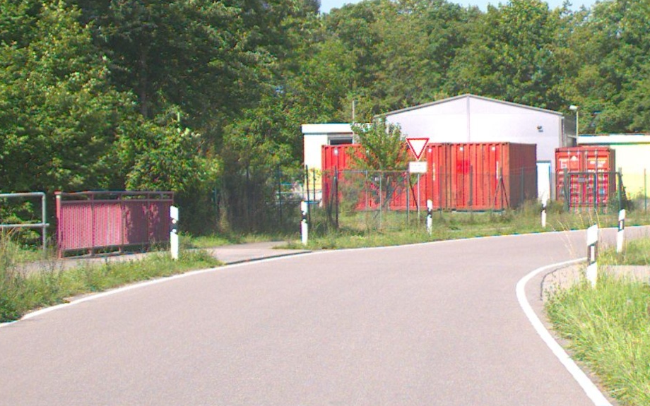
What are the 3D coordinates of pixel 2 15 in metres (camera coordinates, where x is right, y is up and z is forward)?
(-6.49, 3.76, 49.13)

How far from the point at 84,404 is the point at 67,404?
0.11 m

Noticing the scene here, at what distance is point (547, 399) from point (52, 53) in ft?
106

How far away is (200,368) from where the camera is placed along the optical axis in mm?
19476

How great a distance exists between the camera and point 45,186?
48106 mm

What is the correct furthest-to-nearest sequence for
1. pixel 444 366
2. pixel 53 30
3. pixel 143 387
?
pixel 53 30 → pixel 444 366 → pixel 143 387

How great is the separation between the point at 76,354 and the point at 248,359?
177 cm

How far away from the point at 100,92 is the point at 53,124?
4.15 ft

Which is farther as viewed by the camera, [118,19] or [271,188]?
[271,188]

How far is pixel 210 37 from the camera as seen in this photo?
61359mm

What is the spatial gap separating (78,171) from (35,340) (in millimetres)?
24381

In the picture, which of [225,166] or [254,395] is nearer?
[254,395]

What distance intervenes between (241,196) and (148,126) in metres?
10.2

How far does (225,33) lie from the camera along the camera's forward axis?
202 feet

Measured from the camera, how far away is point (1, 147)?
47.1m

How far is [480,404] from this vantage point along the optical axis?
1657 cm

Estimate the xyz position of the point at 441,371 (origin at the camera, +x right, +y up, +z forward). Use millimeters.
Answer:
(944, -1357, 19527)

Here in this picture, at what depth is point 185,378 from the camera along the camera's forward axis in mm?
18642

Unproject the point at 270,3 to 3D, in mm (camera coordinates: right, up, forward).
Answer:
(-1432, 5260, 64544)

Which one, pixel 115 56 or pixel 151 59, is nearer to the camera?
pixel 115 56

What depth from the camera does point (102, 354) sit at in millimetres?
21201

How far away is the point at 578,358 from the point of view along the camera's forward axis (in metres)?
21.4

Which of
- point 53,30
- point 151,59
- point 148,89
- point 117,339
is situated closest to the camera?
point 117,339
